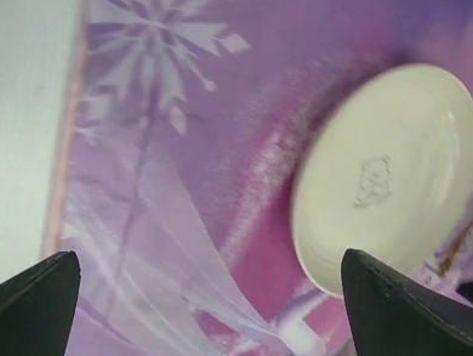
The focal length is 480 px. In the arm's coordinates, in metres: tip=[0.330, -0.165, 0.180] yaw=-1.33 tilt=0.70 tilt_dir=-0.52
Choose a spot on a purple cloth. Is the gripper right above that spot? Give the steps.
Purple cloth: pixel (240, 18)
Spot straight below the gripper: (75, 146)
Error right in the picture ≈ 0.108 m
Error up in the picture ≈ 0.068 m
Picture right, in the arm's axes = (cos(yaw), sin(yaw)) = (cos(-1.33), sin(-1.33)) = (0.238, -0.971)
Picture up, in the arm's axes = (-sin(yaw), cos(yaw)) = (0.971, 0.238)
Move = error right × picture right + error up × picture up = 0.108 × (0.238, -0.971) + 0.068 × (0.971, 0.238) = (0.092, -0.089) m
Goal = tip + move = (0.330, -0.165) + (0.092, -0.089) = (0.422, -0.254) m
Distance to move = √(0.092² + (-0.089)²) = 0.128 m
Lined up (within 0.02 m)? 0.128 ≥ 0.02, so no
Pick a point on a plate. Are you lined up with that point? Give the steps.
Plate: pixel (386, 174)
Spot straight below the gripper: (75, 146)
Error right in the picture ≈ 0.255 m
Error up in the picture ≈ -0.059 m
Picture right, in the arm's axes = (cos(yaw), sin(yaw)) = (cos(-1.33), sin(-1.33)) = (0.238, -0.971)
Picture up, in the arm's axes = (-sin(yaw), cos(yaw)) = (0.971, 0.238)
Move = error right × picture right + error up × picture up = 0.255 × (0.238, -0.971) + (-0.059) × (0.971, 0.238) = (0.003, -0.262) m
Goal = tip + move = (0.330, -0.165) + (0.003, -0.262) = (0.333, -0.427) m
Distance to move = √(0.003² + (-0.262)²) = 0.262 m
Lined up (within 0.02 m)? 0.262 ≥ 0.02, so no
